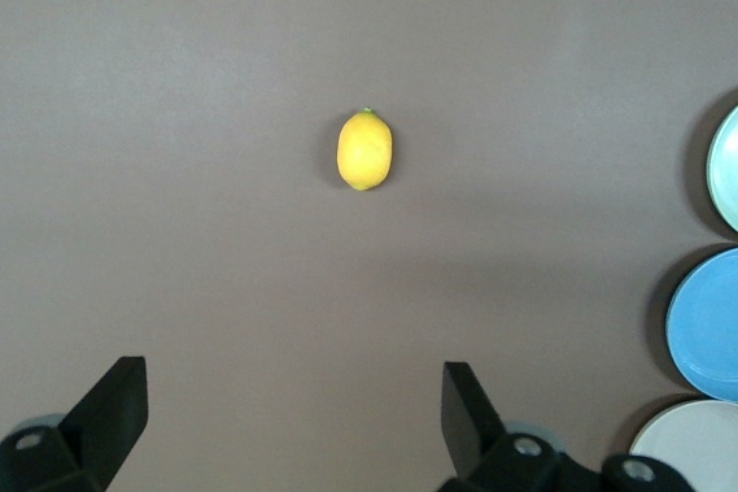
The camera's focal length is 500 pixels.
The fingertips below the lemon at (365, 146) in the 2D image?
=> Yes.
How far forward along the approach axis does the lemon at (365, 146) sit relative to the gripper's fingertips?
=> Around 0.394 metres to go.
